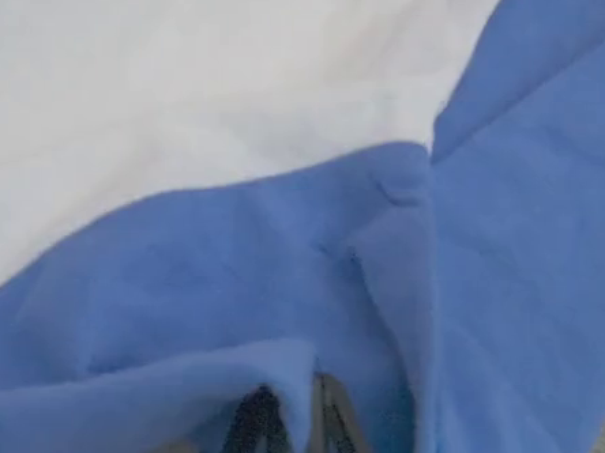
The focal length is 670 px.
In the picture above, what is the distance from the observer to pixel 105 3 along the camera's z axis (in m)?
0.149

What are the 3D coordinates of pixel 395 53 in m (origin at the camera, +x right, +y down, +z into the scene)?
(0.019, -0.035, 0.148)

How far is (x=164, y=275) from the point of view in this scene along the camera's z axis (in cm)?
11.9

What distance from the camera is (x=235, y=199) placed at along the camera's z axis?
5.06 inches

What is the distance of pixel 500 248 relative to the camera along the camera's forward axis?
5.20 inches

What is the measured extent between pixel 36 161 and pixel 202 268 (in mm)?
40

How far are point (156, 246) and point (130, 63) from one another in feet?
0.145

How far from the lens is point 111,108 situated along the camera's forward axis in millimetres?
137

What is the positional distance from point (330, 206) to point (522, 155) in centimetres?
4.2

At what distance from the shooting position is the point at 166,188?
0.129 meters

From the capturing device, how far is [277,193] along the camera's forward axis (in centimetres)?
13.0

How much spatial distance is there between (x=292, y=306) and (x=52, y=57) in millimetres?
74

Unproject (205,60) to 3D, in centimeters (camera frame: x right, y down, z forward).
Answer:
(-2.0, -3.3, 14.4)

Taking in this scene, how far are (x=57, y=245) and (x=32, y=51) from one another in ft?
0.150

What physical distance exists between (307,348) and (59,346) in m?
0.042

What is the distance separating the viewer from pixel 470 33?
0.153 meters

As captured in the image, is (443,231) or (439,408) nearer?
(439,408)

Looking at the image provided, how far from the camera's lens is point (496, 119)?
0.477 ft

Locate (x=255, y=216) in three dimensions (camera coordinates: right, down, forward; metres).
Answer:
(-0.009, -0.001, 0.127)

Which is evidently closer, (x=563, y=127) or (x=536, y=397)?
(x=536, y=397)
